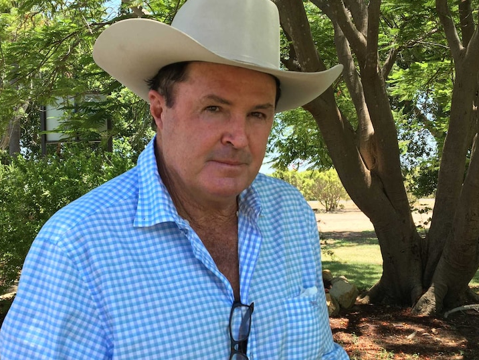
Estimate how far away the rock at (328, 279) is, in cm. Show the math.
Endpoints: (327, 269), (328, 289)
Actual span: about 31.2 cm
Span in the image = sqrt((328 - 327)^2 + (289 - 269)^2) = 20 px
Focal length: about 550 px
Distance = focal length * actual span / span in the image = 550 * 31.2 / 20 = 858.0 cm
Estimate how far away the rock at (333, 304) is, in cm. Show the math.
Endpoints: (328, 292), (333, 316)
Actual span: about 30.1 cm
Span in the image = sqrt((333 - 328)^2 + (316 - 292)^2) = 25 px
Distance = focal length * actual span / span in the image = 550 * 30.1 / 25 = 662.2 cm
